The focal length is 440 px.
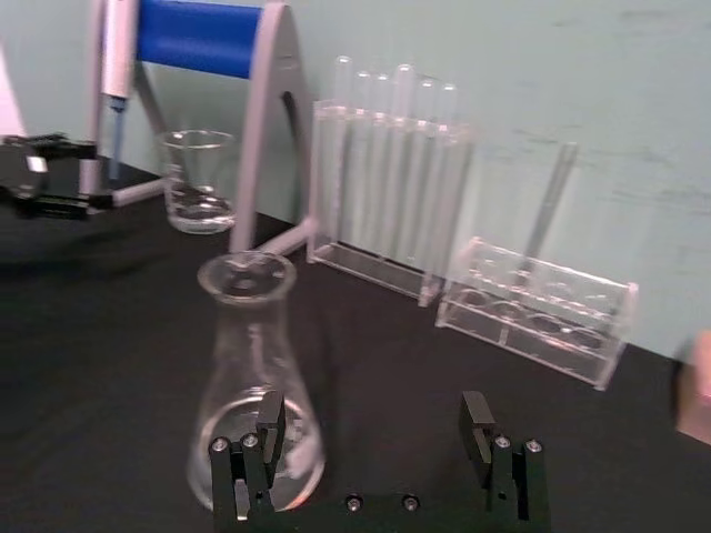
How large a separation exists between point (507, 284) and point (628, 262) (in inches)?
4.52

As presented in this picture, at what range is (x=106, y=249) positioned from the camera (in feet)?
1.70

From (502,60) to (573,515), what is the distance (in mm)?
374

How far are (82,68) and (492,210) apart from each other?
0.75 m

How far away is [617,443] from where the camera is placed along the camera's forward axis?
32.9 cm

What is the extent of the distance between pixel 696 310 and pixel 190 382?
1.475ft

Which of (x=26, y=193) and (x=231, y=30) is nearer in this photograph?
(x=26, y=193)

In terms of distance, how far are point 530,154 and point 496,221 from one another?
0.256 feet

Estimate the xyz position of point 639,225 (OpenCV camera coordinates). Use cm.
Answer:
(26.1, -3.7, 39.6)

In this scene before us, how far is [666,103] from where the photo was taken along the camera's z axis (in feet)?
1.15

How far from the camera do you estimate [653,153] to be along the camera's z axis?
1.209ft

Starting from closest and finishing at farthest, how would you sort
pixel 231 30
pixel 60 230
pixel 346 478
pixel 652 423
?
pixel 346 478 → pixel 652 423 → pixel 231 30 → pixel 60 230

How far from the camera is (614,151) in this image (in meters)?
0.38

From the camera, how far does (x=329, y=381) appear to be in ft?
1.19

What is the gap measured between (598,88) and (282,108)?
338 millimetres

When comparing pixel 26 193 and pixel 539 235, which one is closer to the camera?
pixel 26 193

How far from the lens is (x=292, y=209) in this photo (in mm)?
625

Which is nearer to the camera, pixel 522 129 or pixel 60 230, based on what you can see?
pixel 522 129

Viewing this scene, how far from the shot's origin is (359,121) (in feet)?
1.45

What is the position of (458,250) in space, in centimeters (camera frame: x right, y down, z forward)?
(12.2, -1.9, 50.7)

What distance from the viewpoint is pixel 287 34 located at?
0.43 metres

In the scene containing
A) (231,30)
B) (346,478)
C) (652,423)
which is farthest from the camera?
(231,30)

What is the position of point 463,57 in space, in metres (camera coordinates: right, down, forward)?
(0.108, -0.204, 0.422)
